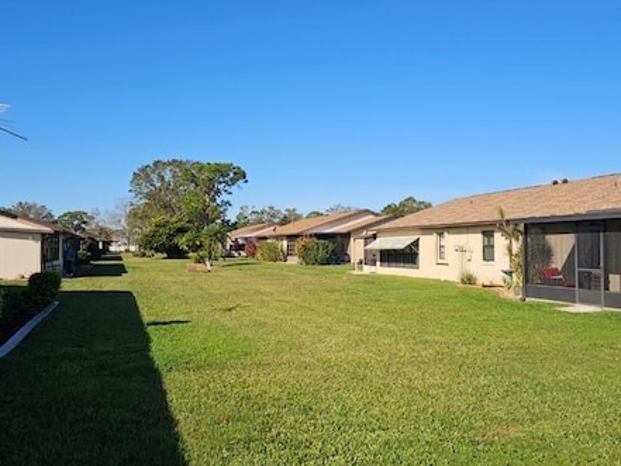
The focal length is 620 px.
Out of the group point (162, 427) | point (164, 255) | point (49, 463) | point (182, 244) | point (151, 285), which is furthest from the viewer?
point (164, 255)

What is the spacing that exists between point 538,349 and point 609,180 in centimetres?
1597

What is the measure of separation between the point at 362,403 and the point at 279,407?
873 millimetres

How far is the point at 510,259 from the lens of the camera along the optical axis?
66.9 feet

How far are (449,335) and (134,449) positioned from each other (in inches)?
299

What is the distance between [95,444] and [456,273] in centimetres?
2324

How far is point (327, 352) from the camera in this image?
952 cm

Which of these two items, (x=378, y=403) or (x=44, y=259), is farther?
(x=44, y=259)

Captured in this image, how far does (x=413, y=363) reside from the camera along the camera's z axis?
341 inches

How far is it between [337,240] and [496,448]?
44.8 m

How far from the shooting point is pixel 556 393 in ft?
22.7

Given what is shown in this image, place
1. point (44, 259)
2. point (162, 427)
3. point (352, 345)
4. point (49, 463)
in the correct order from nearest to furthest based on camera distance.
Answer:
point (49, 463) < point (162, 427) < point (352, 345) < point (44, 259)

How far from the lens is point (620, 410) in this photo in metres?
6.19

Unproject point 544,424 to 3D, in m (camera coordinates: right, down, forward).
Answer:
(2.16, 1.77, 5.70)

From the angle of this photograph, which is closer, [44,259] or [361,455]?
[361,455]

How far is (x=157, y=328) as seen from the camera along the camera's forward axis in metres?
11.9

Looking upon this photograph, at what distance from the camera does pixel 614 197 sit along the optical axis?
18901 millimetres

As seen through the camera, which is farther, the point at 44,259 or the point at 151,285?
the point at 44,259

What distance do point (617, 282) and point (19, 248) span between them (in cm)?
2445

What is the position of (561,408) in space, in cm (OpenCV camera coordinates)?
(254, 178, 624)

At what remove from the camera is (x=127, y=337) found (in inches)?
427

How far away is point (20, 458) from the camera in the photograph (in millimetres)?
4672

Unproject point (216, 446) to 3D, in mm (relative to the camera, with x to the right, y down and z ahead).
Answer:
(-763, 1733, 5051)
